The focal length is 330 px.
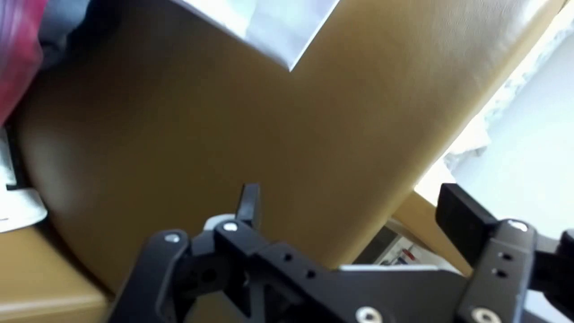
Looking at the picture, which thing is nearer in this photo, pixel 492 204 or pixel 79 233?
pixel 79 233

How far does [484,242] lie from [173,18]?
338 mm

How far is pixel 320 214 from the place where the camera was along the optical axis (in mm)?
316

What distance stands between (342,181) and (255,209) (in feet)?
0.623

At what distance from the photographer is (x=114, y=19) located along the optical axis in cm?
35.6

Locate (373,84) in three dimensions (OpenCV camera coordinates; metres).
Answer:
(0.079, -0.073, 0.307)

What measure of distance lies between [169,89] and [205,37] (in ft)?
0.218

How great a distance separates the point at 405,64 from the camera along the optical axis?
0.997 feet

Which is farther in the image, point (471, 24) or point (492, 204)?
point (492, 204)

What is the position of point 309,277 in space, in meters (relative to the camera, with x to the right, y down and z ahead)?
(0.005, 0.030, 0.084)

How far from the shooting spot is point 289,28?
0.279 metres

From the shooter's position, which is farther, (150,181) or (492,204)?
(492,204)

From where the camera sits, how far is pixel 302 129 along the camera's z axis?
31.7 centimetres

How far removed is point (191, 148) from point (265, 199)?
0.312ft

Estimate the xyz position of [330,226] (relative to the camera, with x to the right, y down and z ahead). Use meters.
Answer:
(0.040, 0.062, 0.315)

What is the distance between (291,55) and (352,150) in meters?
0.102

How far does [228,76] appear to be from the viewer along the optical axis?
330mm

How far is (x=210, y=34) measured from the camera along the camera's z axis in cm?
33.1

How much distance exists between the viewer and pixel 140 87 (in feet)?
1.156

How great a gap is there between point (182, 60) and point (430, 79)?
9.62 inches

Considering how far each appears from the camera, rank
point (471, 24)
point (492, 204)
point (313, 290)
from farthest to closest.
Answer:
point (492, 204), point (471, 24), point (313, 290)

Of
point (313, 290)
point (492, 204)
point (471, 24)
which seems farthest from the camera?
point (492, 204)

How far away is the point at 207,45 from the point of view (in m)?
0.333
